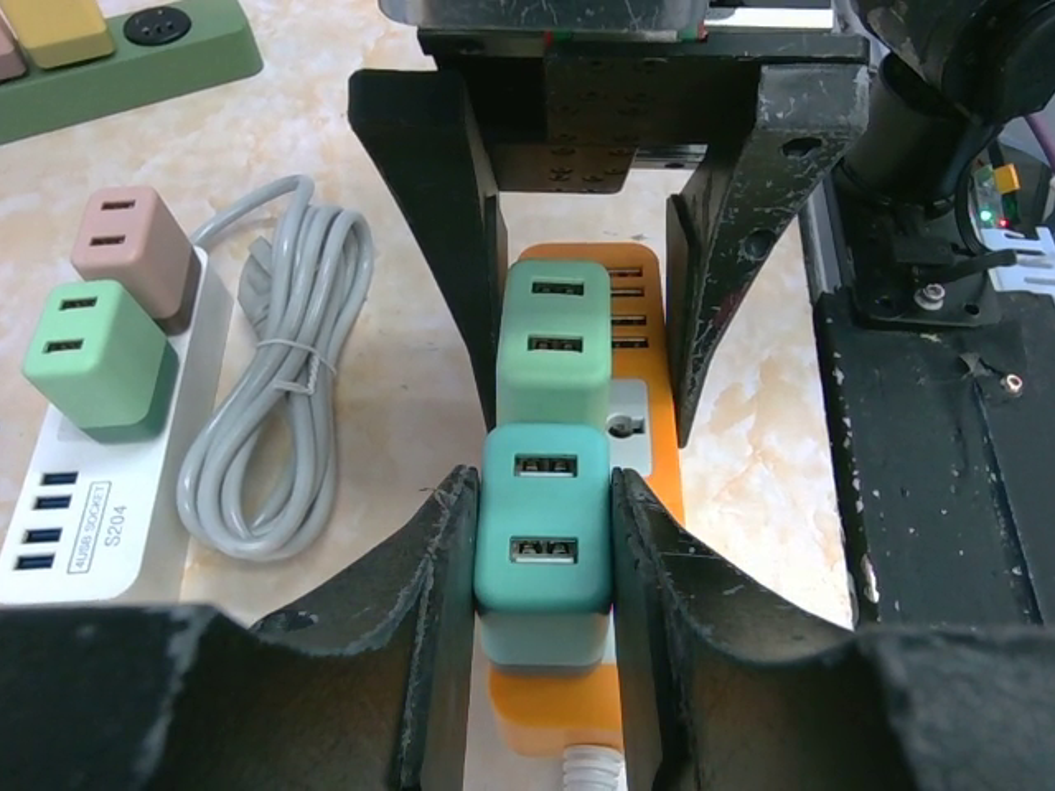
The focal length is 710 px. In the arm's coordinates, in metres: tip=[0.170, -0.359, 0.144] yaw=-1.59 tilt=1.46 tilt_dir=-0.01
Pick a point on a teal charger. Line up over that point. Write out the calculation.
Teal charger: pixel (546, 477)
Where the gripper would land: (545, 487)
Gap right in the picture ≈ 0.000 m
Gap up in the picture ≈ -0.002 m
Picture right, in the arm's axes = (cos(yaw), sin(yaw)) = (cos(-1.59), sin(-1.59)) = (-0.019, -1.000)
Picture up, in the arm's axes = (-sin(yaw), cos(yaw)) = (1.000, -0.019)
Move = gap right · picture right + gap up · picture up = 0.000 · (-0.019, -1.000) + (-0.002) · (1.000, -0.019) = (-0.002, 0.000) m
Target = tip + move = (0.170, -0.359) + (-0.002, 0.000) = (0.168, -0.359) m
Length of the move = √((-0.002)² + 0.000²) = 0.002 m
Already lined up (within 0.02 m)? 0.002 < 0.02, so yes
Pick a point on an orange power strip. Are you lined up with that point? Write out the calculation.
Orange power strip: pixel (556, 709)
Where the gripper would land: (545, 487)
Gap right in the picture ≈ 0.002 m
Gap up in the picture ≈ -0.036 m
Picture right, in the arm's axes = (cos(yaw), sin(yaw)) = (cos(-1.59), sin(-1.59)) = (-0.019, -1.000)
Picture up, in the arm's axes = (-sin(yaw), cos(yaw)) = (1.000, -0.019)
Move = gap right · picture right + gap up · picture up = 0.002 · (-0.019, -1.000) + (-0.036) · (1.000, -0.019) = (-0.036, -0.001) m
Target = tip + move = (0.170, -0.359) + (-0.036, -0.001) = (0.134, -0.360) m
Length of the move = √((-0.036)² + (-0.001)²) = 0.036 m
Lined up (within 0.02 m)? 0.036 ≥ 0.02, so no
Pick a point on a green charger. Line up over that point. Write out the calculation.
Green charger: pixel (556, 320)
Where the gripper would land: (545, 487)
Gap right in the picture ≈ 0.002 m
Gap up in the picture ≈ 0.038 m
Picture right, in the arm's axes = (cos(yaw), sin(yaw)) = (cos(-1.59), sin(-1.59)) = (-0.019, -1.000)
Picture up, in the arm's axes = (-sin(yaw), cos(yaw)) = (1.000, -0.019)
Move = gap right · picture right + gap up · picture up = 0.002 · (-0.019, -1.000) + 0.038 · (1.000, -0.019) = (0.038, -0.003) m
Target = tip + move = (0.170, -0.359) + (0.038, -0.003) = (0.208, -0.362) m
Length of the move = √(0.038² + (-0.003)²) = 0.038 m
Already lined up (within 0.02 m)? 0.038 ≥ 0.02, so no
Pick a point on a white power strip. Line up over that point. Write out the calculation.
White power strip: pixel (94, 547)
Where the gripper would land: (545, 487)
Gap right in the picture ≈ -0.156 m
Gap up in the picture ≈ 0.022 m, after correcting for the viewing angle (in raw pixels, the point is below the landing spot)
Picture right, in the arm's axes = (cos(yaw), sin(yaw)) = (cos(-1.59), sin(-1.59)) = (-0.019, -1.000)
Picture up, in the arm's axes = (-sin(yaw), cos(yaw)) = (1.000, -0.019)
Move = gap right · picture right + gap up · picture up = -0.156 · (-0.019, -1.000) + 0.022 · (1.000, -0.019) = (0.025, 0.156) m
Target = tip + move = (0.170, -0.359) + (0.025, 0.156) = (0.195, -0.203) m
Length of the move = √(0.025² + 0.156²) = 0.158 m
Already lined up (within 0.02 m)? 0.158 ≥ 0.02, so no
